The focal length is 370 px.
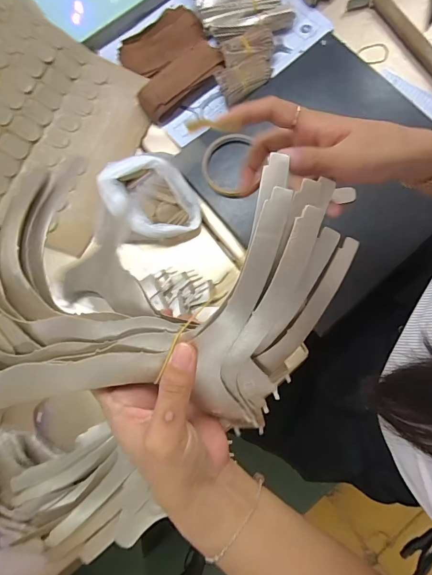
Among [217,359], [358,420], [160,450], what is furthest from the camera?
[358,420]

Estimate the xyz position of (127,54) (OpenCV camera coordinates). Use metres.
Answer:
(-0.127, -0.345, 0.525)

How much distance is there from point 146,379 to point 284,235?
0.136 metres

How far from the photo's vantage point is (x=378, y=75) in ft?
1.540

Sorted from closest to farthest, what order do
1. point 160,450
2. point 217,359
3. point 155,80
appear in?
point 160,450, point 217,359, point 155,80

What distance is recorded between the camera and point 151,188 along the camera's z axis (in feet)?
1.580

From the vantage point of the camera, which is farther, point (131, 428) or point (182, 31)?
point (182, 31)

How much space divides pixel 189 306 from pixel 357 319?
0.239 meters

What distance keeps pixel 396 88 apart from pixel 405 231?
0.206 m

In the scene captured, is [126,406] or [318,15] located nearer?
[126,406]

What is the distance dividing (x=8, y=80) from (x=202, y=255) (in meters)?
0.339

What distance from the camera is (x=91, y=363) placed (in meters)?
0.251

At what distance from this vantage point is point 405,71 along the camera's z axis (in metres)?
0.473

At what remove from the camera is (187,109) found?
0.523 m

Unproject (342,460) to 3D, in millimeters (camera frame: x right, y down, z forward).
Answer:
(168, 219, 492)

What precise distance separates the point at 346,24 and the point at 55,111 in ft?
1.450

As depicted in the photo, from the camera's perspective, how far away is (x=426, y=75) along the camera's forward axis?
46.8 cm

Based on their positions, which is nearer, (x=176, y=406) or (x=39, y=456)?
(x=176, y=406)

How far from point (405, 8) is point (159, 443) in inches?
26.06

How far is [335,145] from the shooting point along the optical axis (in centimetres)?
24.7

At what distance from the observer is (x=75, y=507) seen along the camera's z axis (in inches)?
17.79

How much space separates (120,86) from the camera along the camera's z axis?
1.742ft

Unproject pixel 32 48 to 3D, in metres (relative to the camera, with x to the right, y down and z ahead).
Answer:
(-0.243, -0.324, 0.492)
